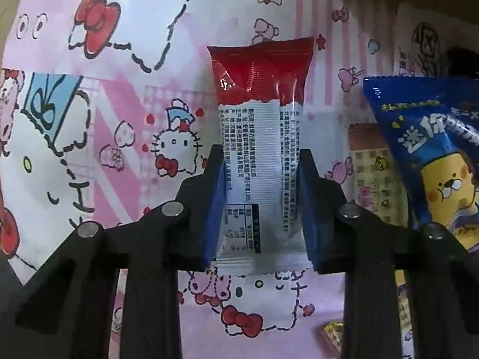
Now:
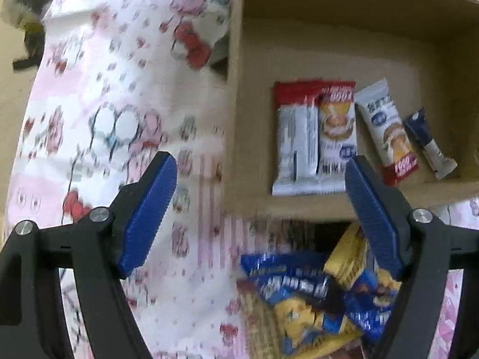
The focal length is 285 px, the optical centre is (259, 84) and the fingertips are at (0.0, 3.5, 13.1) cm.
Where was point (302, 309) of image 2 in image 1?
[465, 176]
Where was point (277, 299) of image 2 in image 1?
[432, 154]
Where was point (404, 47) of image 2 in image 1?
out of view
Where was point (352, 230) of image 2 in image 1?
out of view
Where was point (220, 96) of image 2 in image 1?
out of view
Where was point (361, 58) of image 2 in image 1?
out of view
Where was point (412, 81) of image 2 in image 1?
out of view
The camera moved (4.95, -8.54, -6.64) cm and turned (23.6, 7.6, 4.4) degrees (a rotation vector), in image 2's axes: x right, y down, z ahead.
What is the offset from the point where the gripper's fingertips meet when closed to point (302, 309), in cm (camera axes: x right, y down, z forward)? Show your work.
In image 1: (465, 176)
Lens distortion: too large to triangulate
Depth by eye ≈ 14.7 cm
Right of the camera ≈ 2.9 cm
Down from the camera ≈ 15.3 cm
From the fingertips = (right, down, depth) − fingertips = (2.9, 15.3, 14.7) − (0.0, 3.5, 13.1) = (2.9, 11.8, 1.6) cm
Between the fingers? no
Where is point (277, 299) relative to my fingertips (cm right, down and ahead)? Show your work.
In image 1: (432, 154)
Lens distortion: too large to triangulate
Depth by eye ≈ 15.3 cm
Right of the camera ≈ 1.2 cm
Down from the camera ≈ 14.7 cm
From the fingertips = (right, down, depth) − fingertips = (1.2, 14.7, 15.3) − (0.0, 3.5, 13.1) = (1.2, 11.2, 2.2) cm
Between the fingers? no
